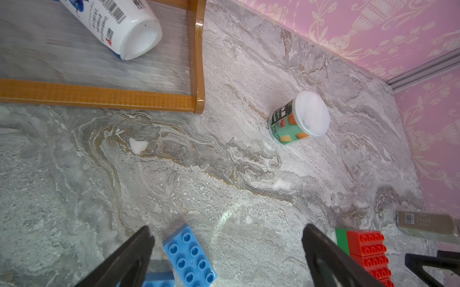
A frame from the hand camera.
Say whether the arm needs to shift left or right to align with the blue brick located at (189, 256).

Should be left.

